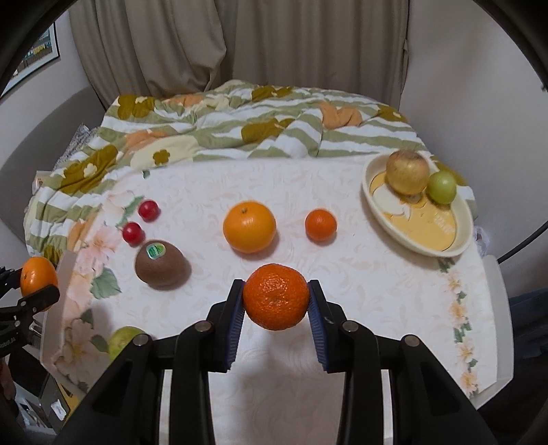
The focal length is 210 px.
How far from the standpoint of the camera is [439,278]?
8.22 inches

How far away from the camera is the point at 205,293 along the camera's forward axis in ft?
0.71

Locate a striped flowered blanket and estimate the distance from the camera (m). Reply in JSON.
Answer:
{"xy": [240, 137], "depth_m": 0.672}

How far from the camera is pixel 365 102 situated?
89.2cm

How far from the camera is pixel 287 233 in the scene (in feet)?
0.84

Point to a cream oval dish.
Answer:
[459, 236]

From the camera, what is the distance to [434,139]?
76.0 cm

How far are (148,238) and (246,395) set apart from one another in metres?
0.23

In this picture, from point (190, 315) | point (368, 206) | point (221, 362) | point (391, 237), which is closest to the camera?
point (221, 362)

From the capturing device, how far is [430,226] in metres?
0.25

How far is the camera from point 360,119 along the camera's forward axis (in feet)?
2.50

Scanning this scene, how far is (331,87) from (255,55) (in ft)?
1.76

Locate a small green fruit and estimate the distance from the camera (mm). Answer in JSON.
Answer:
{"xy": [442, 187], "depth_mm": 241}

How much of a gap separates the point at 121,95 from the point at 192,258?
3.863ft

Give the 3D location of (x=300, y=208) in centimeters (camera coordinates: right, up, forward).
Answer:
(3.5, 3.5, 27.8)

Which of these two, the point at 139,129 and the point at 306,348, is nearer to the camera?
the point at 306,348

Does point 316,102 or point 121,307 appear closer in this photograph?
point 121,307

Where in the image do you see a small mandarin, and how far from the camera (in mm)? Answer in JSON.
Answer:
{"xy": [276, 296], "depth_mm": 100}

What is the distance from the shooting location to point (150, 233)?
265mm

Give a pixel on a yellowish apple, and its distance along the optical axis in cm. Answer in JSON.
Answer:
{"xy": [408, 172], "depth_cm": 23.7}

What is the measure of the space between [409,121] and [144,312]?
144.6 cm

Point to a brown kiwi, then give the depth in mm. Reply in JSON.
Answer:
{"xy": [162, 264], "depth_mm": 198}

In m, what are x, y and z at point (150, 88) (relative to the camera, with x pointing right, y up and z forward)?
(-0.813, 0.955, 0.950)
